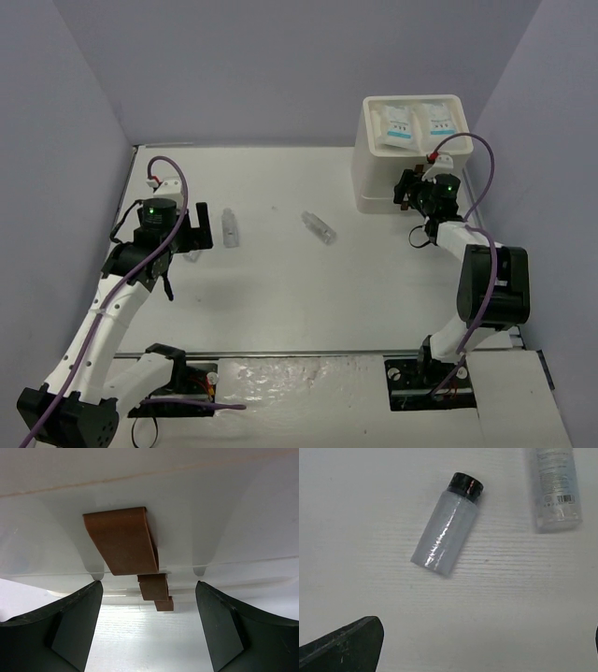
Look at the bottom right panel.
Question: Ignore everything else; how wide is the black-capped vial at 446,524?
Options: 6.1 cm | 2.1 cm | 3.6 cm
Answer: 3.6 cm

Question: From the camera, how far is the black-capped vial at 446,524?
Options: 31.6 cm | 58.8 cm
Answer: 31.6 cm

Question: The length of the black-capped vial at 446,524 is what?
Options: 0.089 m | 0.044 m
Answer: 0.089 m

